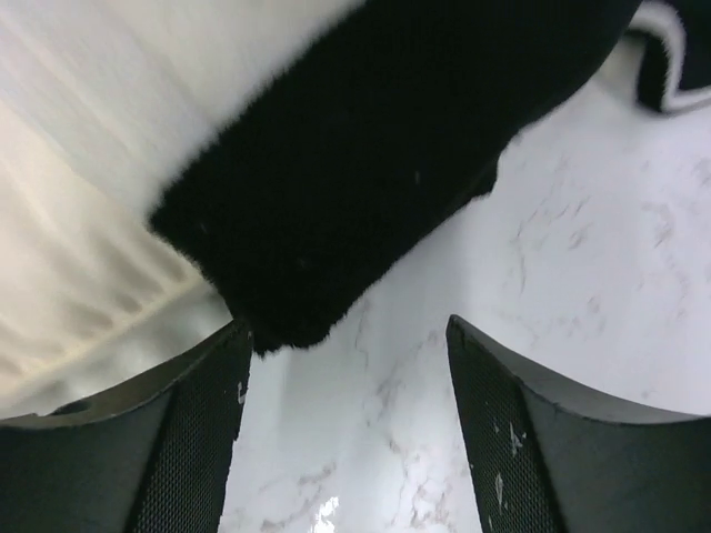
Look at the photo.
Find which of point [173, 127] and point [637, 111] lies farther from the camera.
point [637, 111]
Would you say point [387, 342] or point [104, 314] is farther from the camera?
point [387, 342]
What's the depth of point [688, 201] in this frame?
19.9 centimetres
